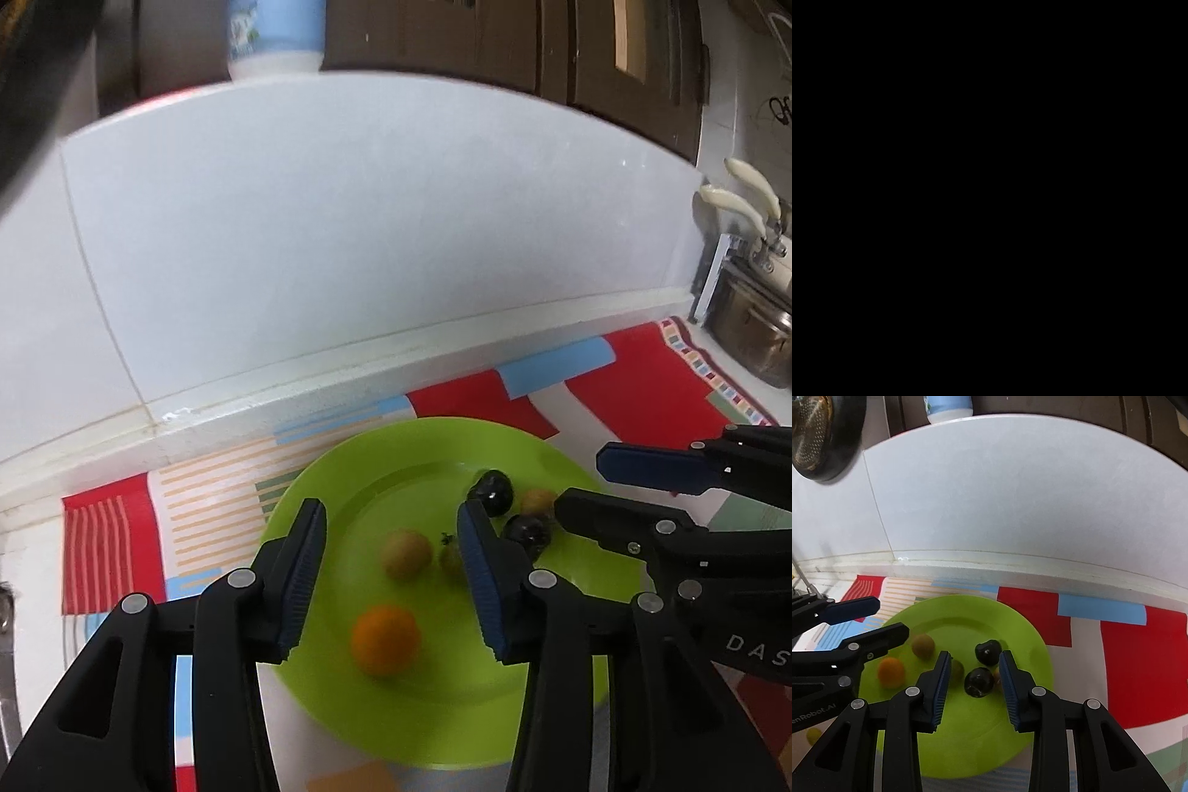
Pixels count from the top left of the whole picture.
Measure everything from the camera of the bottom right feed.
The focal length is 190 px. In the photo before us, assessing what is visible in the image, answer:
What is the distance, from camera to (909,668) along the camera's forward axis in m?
0.191

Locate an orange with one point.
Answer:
(891, 673)

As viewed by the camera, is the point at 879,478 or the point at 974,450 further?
the point at 879,478

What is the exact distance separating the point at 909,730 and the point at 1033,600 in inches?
9.01

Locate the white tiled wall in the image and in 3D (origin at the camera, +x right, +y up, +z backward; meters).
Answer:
[1003,503], at (0.018, 0.110, -0.209)

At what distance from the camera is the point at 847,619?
4.91 inches

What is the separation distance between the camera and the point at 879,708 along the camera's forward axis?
0.061m

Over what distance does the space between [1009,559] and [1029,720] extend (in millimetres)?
221

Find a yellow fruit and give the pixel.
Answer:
(813, 736)

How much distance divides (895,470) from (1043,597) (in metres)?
0.274

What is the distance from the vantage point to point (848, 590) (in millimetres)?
295

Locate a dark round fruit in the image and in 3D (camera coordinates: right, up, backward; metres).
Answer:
(979, 682), at (-0.009, -0.080, -0.155)

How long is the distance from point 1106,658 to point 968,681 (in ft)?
0.563

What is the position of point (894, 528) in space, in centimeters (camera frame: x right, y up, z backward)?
(-15.0, 10.8, -25.8)

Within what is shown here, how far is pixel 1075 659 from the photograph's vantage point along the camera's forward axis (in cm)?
19.9

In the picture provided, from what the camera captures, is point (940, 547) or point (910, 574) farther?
point (910, 574)

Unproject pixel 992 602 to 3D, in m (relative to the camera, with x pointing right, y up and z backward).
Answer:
(0.003, -0.011, -0.244)

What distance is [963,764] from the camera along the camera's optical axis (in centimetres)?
10.9

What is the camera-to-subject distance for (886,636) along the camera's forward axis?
0.373 ft

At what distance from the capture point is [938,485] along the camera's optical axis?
0.667 feet

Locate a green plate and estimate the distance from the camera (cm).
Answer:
(973, 755), 11.6 cm

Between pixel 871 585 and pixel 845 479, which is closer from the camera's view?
pixel 845 479
